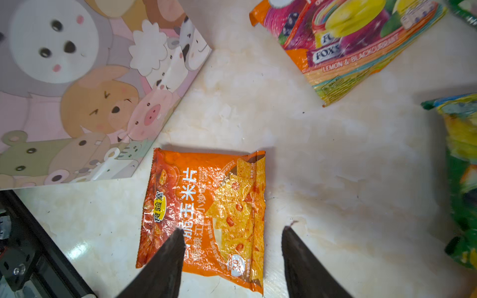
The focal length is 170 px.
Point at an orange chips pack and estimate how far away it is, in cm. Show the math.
Location: (204, 194)
Edge pixels: (142, 219), (264, 222)
Size in the image = √((264 - 142)² + (222 - 219)²) = 122 px
True size ≈ 14.9 cm
Depth = focal length · true size / size in the image = 170 · 14.9 / 122 = 20.8 cm
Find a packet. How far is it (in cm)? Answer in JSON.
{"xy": [341, 38], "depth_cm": 17.0}
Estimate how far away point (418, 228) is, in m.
0.15
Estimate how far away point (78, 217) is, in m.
0.26
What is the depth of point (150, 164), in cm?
24.2
